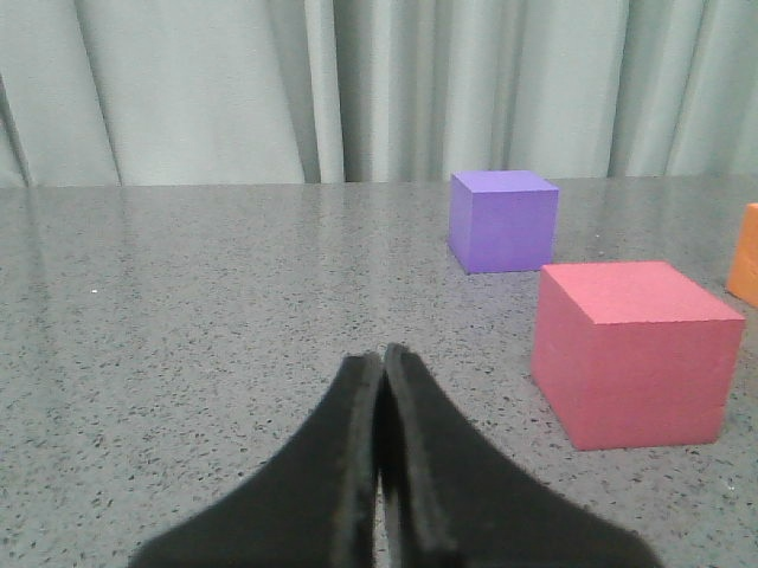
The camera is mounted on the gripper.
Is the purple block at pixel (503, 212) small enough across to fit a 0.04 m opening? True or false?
False.

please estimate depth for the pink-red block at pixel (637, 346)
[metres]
0.223

